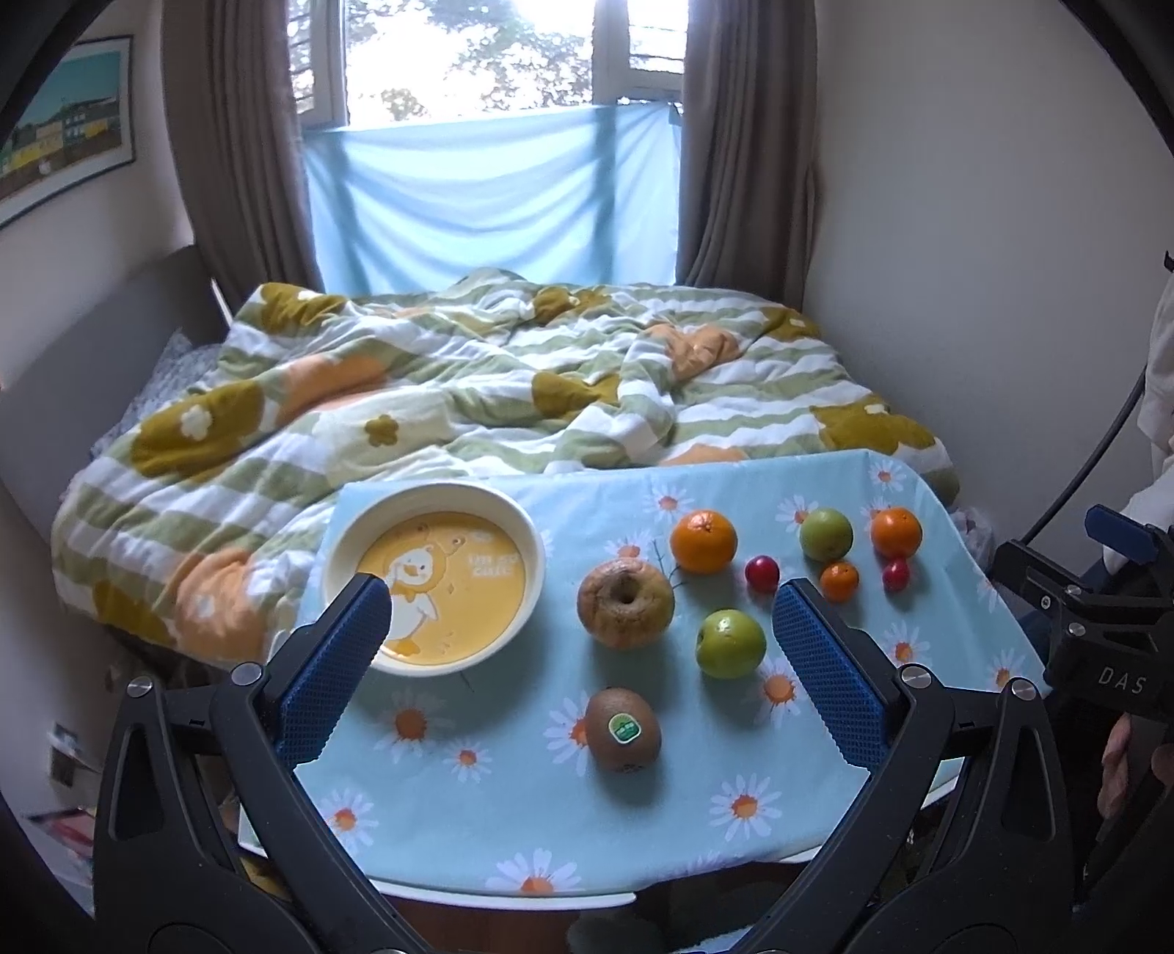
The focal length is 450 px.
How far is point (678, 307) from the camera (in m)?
1.22
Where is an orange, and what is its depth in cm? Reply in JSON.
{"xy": [704, 541], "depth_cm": 35.8}
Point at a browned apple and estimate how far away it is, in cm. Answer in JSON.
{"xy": [624, 602], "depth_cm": 31.0}
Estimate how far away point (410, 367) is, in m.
0.94
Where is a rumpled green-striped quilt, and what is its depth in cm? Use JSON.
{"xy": [439, 396], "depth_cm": 82.6}
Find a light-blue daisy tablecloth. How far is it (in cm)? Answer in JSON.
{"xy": [513, 792], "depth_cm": 24.2}
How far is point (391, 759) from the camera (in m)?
0.25
